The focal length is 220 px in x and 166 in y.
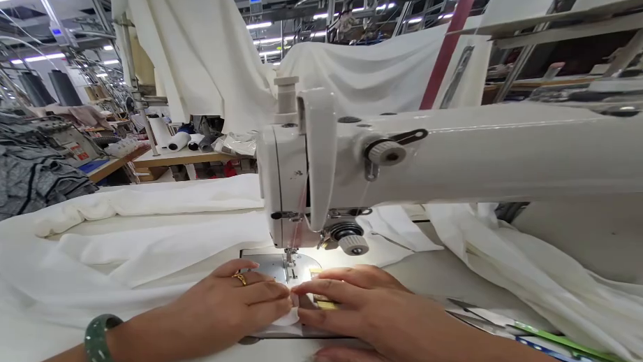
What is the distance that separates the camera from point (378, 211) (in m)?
0.40

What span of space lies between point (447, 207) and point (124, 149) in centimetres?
106.6

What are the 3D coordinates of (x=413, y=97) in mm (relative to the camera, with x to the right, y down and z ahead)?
(256, -334, 836)

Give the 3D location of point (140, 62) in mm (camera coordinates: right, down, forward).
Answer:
(-599, -545, 636)

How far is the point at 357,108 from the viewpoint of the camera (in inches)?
31.09

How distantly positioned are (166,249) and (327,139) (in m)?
0.27

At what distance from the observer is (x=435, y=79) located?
0.65m

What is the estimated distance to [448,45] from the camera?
611 millimetres

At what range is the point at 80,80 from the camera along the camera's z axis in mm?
3300

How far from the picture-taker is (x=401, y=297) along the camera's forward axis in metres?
0.20

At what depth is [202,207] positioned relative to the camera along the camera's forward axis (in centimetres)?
35.7

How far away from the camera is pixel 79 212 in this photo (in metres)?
0.28

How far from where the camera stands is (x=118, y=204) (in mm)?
322

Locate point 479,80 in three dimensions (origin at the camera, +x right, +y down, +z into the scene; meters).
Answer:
(0.388, -0.345, 0.788)

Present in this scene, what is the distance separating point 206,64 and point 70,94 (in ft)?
2.29
